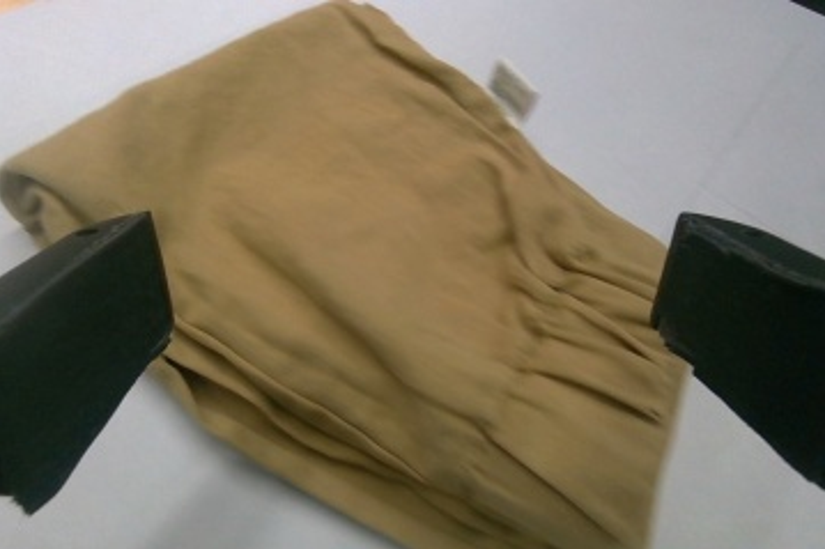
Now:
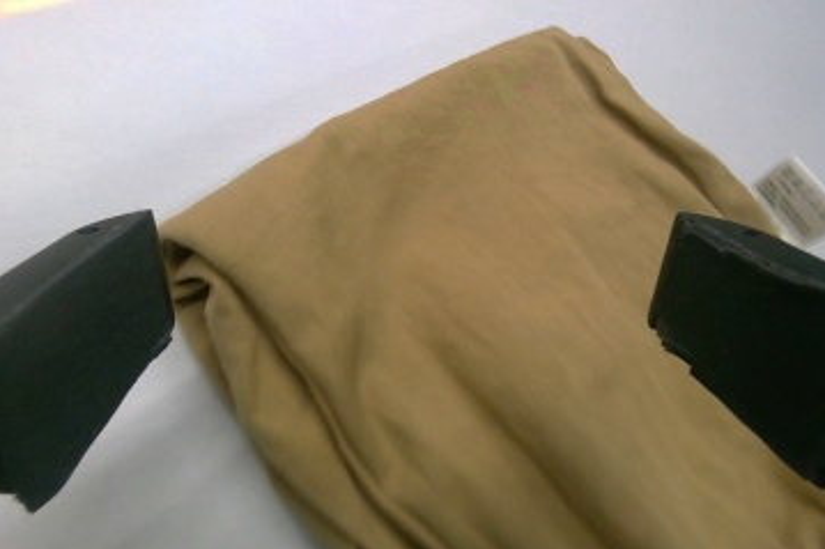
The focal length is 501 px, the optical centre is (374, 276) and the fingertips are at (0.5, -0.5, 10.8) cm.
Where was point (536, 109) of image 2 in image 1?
[324, 59]
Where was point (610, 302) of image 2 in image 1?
[380, 185]
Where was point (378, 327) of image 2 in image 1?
[185, 221]
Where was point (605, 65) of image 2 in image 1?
[379, 19]
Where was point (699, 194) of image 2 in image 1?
[449, 98]
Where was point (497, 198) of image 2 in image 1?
[290, 126]
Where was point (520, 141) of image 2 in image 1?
[310, 84]
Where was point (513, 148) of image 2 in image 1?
[304, 90]
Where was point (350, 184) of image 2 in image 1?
[160, 127]
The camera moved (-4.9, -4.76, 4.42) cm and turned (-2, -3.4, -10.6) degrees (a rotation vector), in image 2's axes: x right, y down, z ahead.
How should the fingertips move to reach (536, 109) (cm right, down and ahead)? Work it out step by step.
In image 1: (324, 59)
Lens distortion: small
Corrected for the turn = (324, 59) rotated by (2, 3.4, 10.6) degrees = (396, 36)
Parallax in x = 396 − 536 = -140 px
Pixels from centre = 396 − 374 = 22 px
Depth = (focal length × move right − pixels from centre × move ahead) / parallax = (501 × (-4.9) − 22 × 4.42) / (-140) = (-2454.9 − 97.24) / (-140) = -2552.14 / (-140) = 18.2 cm
Right of the camera = (x − centre x) × depth / focal length = (536 − 374) × 18.2 / 501 = 5.9 cm
Down from the camera = (y − centre y) × depth / focal length = (109 − 276) × 18.2 / 501 = -6.1 cm
Offset = (right, down, depth) − fingertips = (5.9, -6.1, 18.2) − (0.5, -0.5, 10.8) = (5.4, -5.6, 7.4) cm
Between the fingers? no
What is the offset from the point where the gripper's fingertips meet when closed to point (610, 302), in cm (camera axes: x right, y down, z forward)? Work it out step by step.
In image 1: (380, 185)
Lens distortion: small
Corrected for the turn = (380, 185) rotated by (2, 3.4, 10.6) degrees = (428, 172)
Parallax in x = 428 − 610 = -182 px
Pixels from centre = 428 − 374 = 54 px
Depth = (focal length × move right − pixels from centre × move ahead) / parallax = (501 × (-4.9) − 54 × 4.42) / (-182) = (-2454.9 − 238.68) / (-182) = -2693.58 / (-182) = 14.8 cm
Right of the camera = (x − centre x) × depth / focal length = (610 − 374) × 14.8 / 501 = 7.0 cm
Down from the camera = (y − centre y) × depth / focal length = (302 − 276) × 14.8 / 501 = 0.8 cm
Offset = (right, down, depth) − fingertips = (7.0, 0.8, 14.8) − (0.5, -0.5, 10.8) = (6.5, 1.3, 4.0) cm
Between the fingers? no
